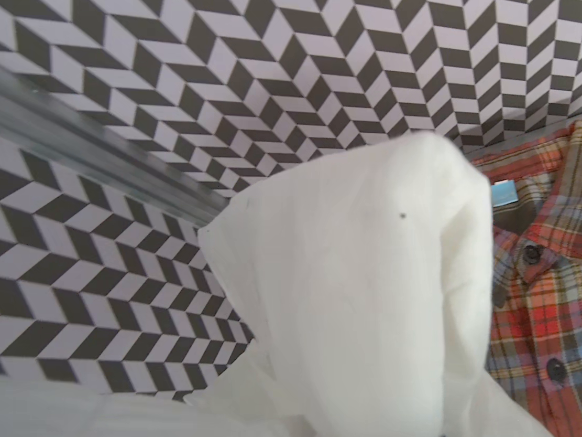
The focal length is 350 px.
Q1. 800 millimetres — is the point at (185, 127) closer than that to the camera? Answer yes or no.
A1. yes

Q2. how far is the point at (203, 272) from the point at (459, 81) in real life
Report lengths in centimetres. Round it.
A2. 33 centimetres

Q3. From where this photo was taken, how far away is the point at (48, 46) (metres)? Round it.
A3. 0.28 metres

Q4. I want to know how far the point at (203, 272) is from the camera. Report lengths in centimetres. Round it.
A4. 43 centimetres

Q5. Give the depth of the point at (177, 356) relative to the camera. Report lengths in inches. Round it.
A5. 15 inches

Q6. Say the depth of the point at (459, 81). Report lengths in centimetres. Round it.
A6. 29 centimetres

